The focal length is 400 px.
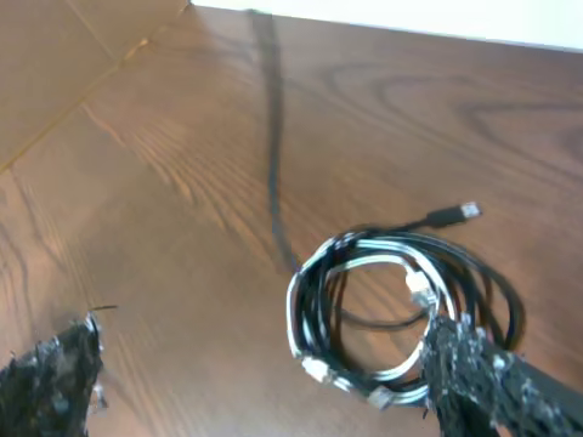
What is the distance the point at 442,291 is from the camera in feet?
1.043

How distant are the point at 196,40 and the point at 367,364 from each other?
681 mm

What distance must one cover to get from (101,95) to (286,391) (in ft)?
2.362

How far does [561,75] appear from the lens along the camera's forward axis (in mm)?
397

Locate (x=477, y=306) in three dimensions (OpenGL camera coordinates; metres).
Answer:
(0.136, -0.065, -0.306)

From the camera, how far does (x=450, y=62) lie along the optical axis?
46.1cm

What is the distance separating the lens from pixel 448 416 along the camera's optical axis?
3.15 inches

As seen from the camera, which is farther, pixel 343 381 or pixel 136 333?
pixel 136 333

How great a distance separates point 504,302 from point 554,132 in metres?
0.167

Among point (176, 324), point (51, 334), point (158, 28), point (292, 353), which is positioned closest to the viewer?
point (292, 353)

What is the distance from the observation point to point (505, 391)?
6.9 centimetres

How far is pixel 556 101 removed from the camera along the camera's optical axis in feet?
1.257

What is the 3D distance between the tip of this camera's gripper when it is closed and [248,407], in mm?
258

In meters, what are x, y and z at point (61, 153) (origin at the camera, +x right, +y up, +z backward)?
(-0.434, 0.123, -0.699)

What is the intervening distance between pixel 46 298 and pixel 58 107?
0.488 meters

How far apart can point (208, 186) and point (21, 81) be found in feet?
1.772

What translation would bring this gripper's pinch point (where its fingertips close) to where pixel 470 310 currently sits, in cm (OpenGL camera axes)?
(14.2, -3.4, -21.2)

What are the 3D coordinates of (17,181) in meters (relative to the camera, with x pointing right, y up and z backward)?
(-0.530, 0.072, -0.706)

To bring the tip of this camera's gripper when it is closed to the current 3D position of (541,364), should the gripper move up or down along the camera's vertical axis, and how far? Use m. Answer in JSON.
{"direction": "down", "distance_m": 0.061}

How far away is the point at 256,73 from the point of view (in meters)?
0.598

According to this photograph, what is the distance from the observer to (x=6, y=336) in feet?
1.547

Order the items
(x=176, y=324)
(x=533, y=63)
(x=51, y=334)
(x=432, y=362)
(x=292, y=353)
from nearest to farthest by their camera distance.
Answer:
(x=432, y=362) → (x=292, y=353) → (x=176, y=324) → (x=533, y=63) → (x=51, y=334)

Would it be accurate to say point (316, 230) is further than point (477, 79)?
No

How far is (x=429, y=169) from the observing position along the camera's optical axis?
39.0cm

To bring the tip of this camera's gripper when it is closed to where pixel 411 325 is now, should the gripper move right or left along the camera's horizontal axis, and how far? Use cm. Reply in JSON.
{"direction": "right", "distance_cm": 10.1}

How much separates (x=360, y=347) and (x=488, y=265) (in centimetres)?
11.8
